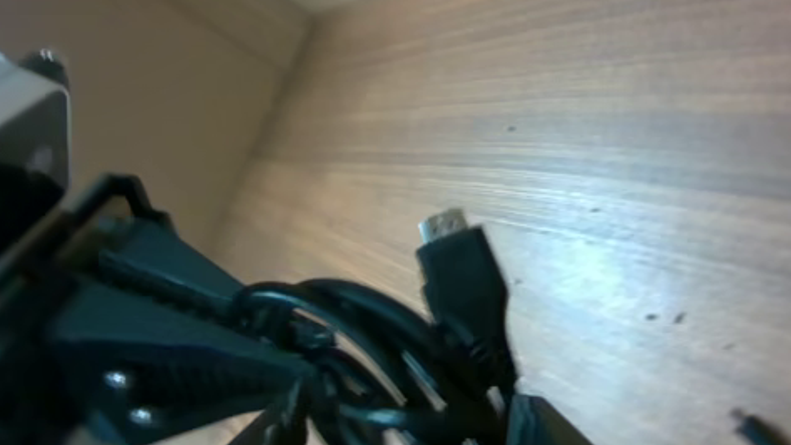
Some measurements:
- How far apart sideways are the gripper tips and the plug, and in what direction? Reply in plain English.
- That's 0.5 in to the right.
